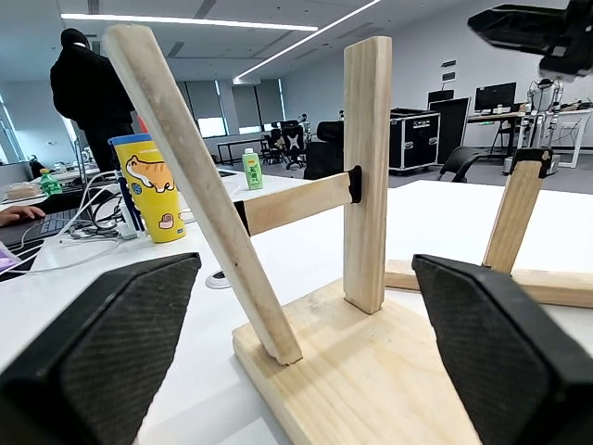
hey which is further back, point (293, 261) or point (171, 155)
Tell me briefly.
Answer:
That would be point (293, 261).
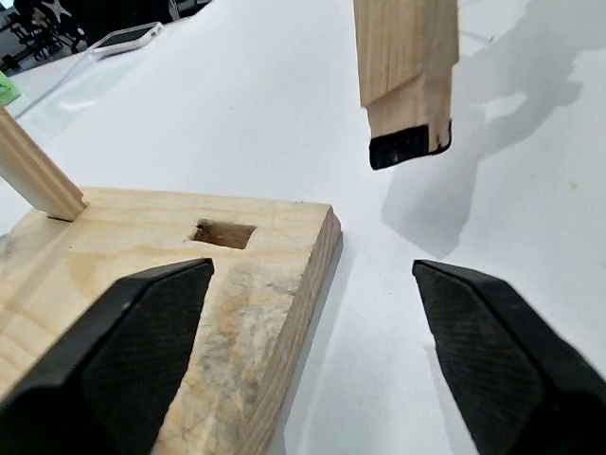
hey which is further back, point (583, 209) or point (197, 283)
Tell me briefly.
Answer:
That would be point (583, 209).
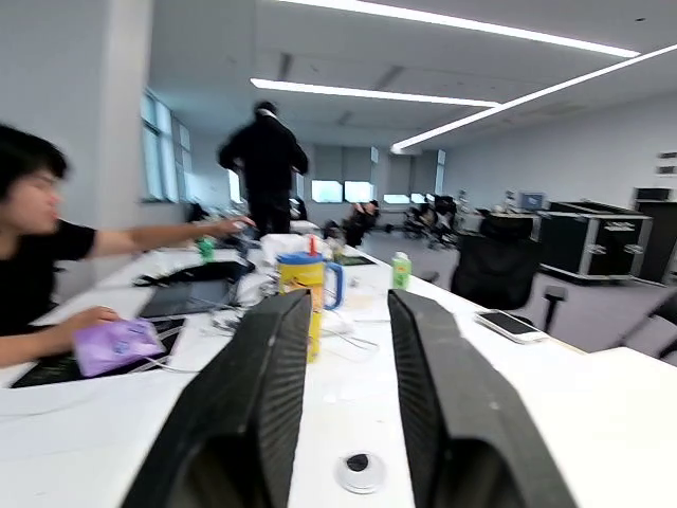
hey which is further back, point (255, 374) or point (213, 342)
Tell me briefly.
Answer:
That would be point (213, 342).
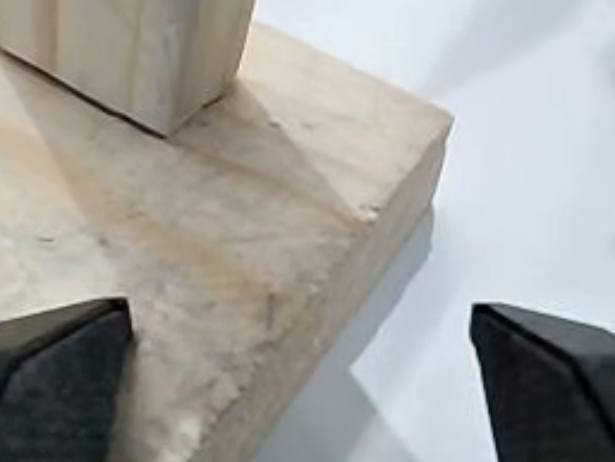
hey which is further back, point (1, 343) or point (17, 101)
Tell me briefly.
Answer:
That would be point (17, 101).
